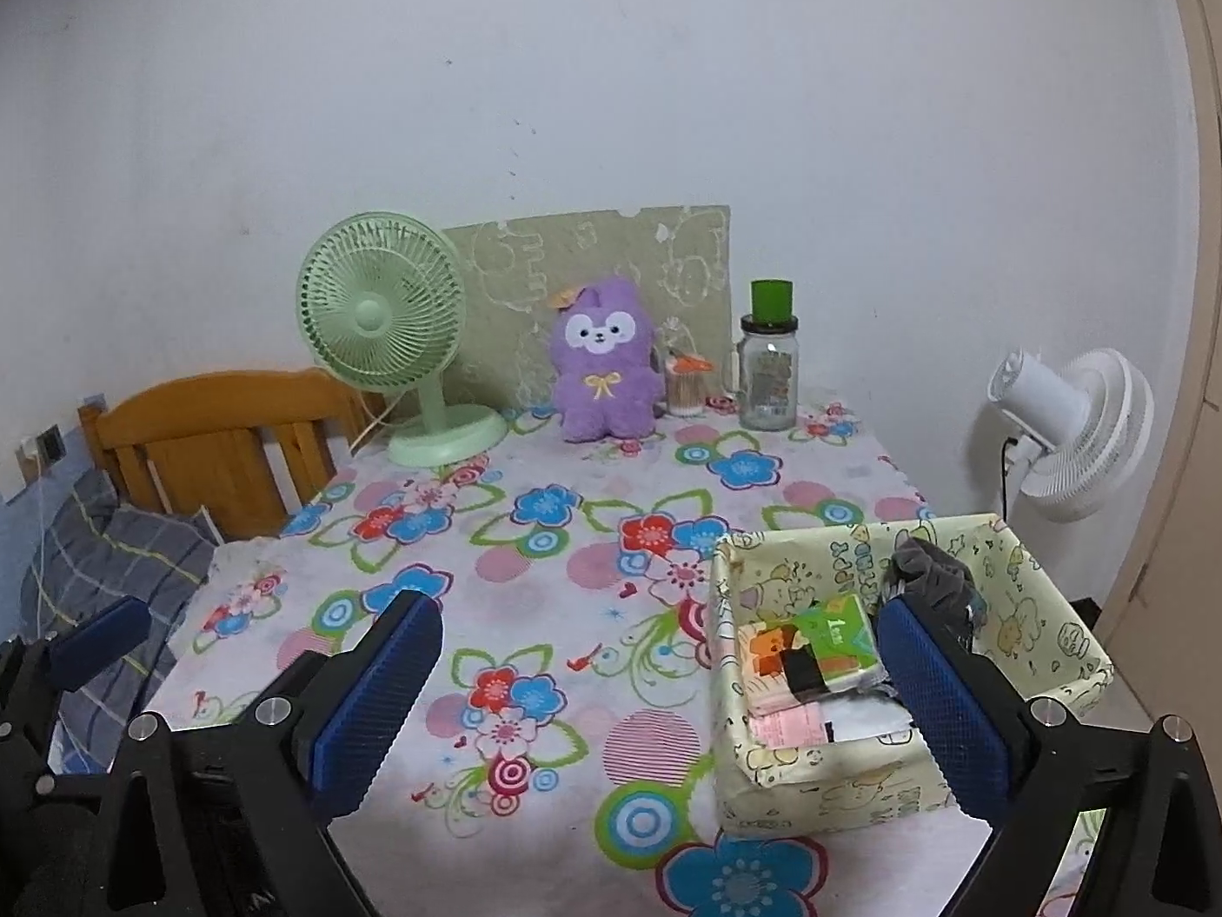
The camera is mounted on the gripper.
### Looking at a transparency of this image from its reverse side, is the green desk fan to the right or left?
Right.

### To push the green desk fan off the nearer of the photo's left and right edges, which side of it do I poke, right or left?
Right.

